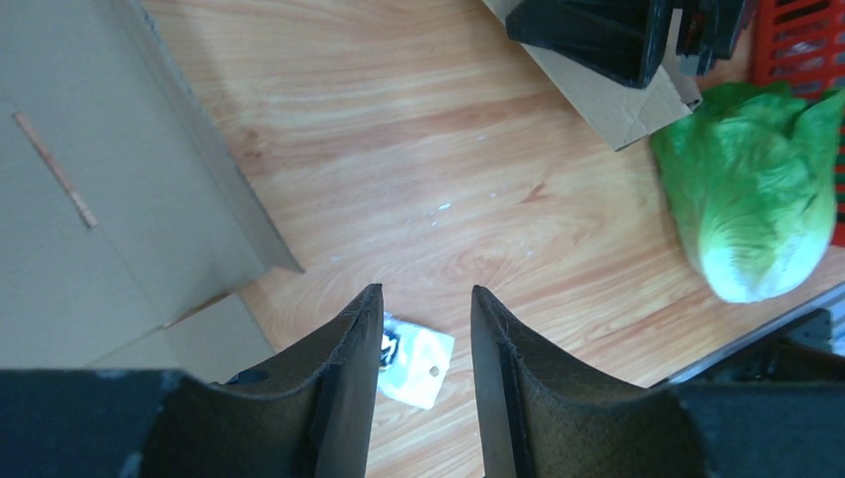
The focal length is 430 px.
Query: In this wrist-camera shot, is the small cardboard box near (626, 112) to the right or the left of the small white packet?
A) left B) right
Result: B
Query: vertically in the picture, does the small white packet go down or up to reach the small cardboard box near (626, 112)?
A) up B) down
Result: A
